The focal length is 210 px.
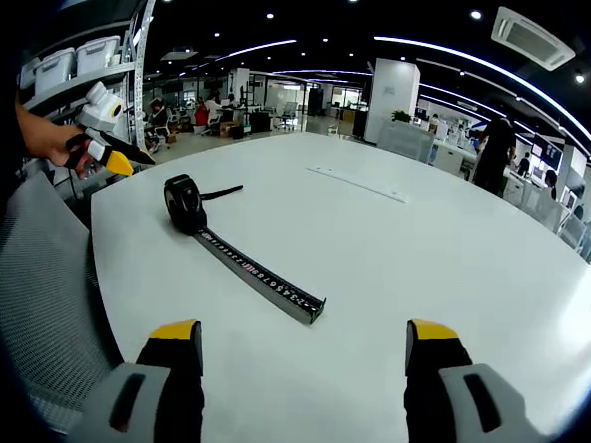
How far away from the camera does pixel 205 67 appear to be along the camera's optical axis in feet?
15.65

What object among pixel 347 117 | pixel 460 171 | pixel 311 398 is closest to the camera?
pixel 311 398

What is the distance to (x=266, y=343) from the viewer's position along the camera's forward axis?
0.18 m

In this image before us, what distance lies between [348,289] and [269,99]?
6154mm

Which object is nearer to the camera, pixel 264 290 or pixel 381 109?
pixel 264 290

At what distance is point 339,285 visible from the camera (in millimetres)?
248

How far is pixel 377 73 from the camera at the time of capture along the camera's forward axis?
4.24m

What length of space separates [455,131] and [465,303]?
5.88 m

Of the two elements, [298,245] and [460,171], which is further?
[460,171]

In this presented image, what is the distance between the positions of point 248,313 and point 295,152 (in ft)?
2.19

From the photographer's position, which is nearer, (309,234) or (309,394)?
(309,394)

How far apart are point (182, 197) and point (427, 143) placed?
167.1 cm

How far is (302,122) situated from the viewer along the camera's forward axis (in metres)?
4.97

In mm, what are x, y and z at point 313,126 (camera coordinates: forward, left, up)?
(5004, -439, 2428)

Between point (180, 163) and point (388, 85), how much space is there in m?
5.63

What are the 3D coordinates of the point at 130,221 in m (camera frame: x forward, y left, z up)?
(0.332, 0.335, 0.001)

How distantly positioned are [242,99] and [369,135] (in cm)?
339.8

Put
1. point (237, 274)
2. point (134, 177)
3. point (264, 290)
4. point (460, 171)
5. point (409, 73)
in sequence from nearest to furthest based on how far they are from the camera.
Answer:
1. point (264, 290)
2. point (237, 274)
3. point (134, 177)
4. point (460, 171)
5. point (409, 73)

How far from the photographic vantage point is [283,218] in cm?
37.0

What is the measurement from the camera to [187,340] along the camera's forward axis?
0.273ft

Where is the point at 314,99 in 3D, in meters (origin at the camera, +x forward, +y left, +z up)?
(5.343, -0.509, 3.512)

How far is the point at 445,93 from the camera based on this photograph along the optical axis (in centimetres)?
417.0

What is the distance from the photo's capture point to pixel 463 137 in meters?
3.79
